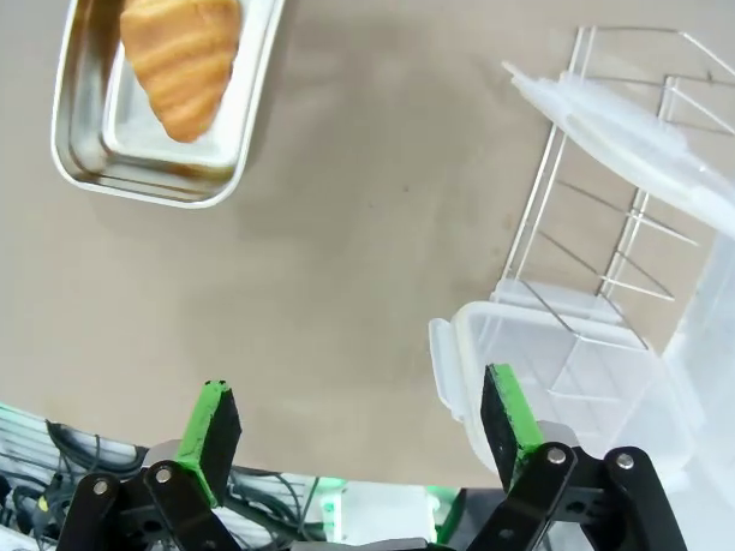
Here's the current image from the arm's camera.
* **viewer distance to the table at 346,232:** 30.0 centimeters.
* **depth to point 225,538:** 7.1 centimeters.
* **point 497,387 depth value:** 11.9 centimeters.
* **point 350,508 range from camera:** 56.3 centimeters.
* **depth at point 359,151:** 27.8 centimeters.
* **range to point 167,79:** 21.4 centimeters.
